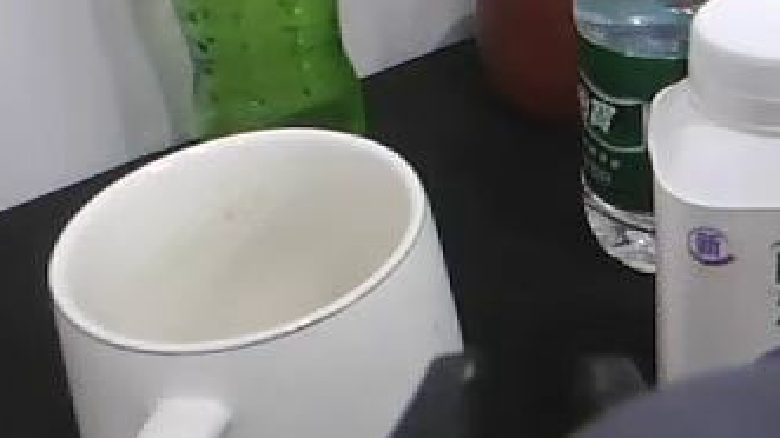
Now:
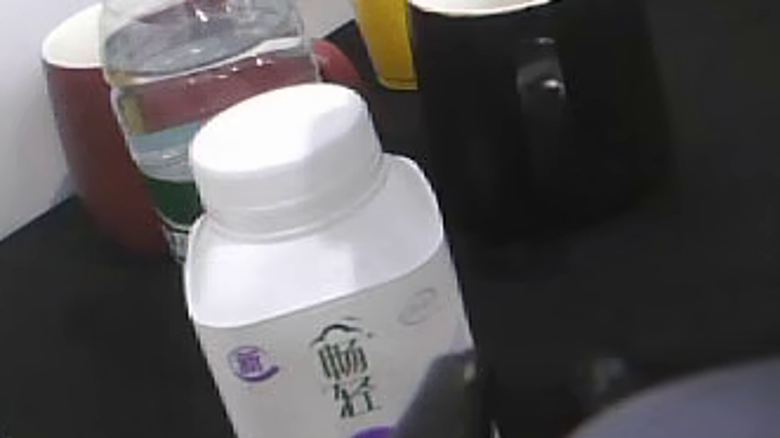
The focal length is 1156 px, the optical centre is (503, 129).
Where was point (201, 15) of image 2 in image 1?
out of view
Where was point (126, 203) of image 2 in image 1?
[523, 61]
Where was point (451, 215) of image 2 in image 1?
out of view
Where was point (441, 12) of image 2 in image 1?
out of view
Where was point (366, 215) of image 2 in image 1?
out of view
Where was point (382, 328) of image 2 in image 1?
out of view
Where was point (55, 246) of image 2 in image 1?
[440, 84]
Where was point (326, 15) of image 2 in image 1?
out of view
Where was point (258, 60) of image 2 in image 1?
out of view
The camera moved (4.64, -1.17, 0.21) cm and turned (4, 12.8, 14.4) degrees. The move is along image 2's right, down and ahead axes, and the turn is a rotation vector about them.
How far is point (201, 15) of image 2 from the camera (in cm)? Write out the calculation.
Same point in image 1: out of view, so can't triangulate
Estimated depth ≈ 31.1 cm
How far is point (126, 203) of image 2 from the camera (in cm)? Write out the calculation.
Same point in image 1: (523, 61)
Lens distortion: small
With the camera's turn undone = (523, 61) rotated by (-4, -12.8, -14.4) degrees = (256, 171)
Parallax in x = 256 − 126 = 130 px
Pixels from centre = 256 − 503 = -247 px
Depth = (focal length × move right − pixels from centre × move ahead) ÷ parallax = (1156 × 4.64 − (-247) × 0.21) ÷ 130 = (5363.84 − (-51.87)) ÷ 130 = 5415.71 ÷ 130 = 41.7 cm
